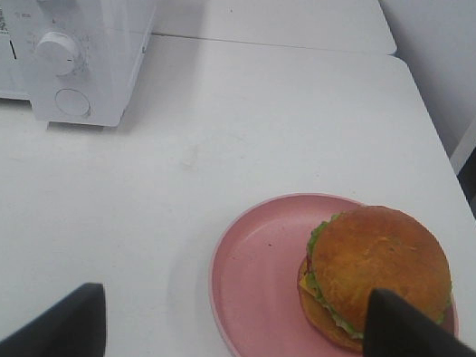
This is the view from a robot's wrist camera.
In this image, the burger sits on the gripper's right.
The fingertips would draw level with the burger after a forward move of 0.167 metres.
